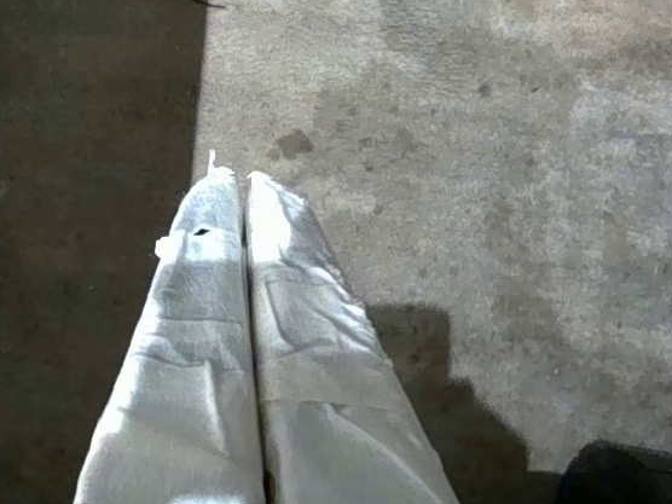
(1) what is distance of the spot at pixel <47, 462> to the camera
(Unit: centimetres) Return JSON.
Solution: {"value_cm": 54.1}
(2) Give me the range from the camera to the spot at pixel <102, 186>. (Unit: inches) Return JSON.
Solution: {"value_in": 21.0}
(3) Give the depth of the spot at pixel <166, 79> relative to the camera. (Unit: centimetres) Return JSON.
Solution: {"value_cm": 53.8}
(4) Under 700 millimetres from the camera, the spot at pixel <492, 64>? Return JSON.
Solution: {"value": true}
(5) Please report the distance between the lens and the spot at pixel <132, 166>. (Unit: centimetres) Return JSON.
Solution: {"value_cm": 53.7}
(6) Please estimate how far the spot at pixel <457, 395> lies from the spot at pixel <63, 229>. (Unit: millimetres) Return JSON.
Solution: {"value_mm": 310}
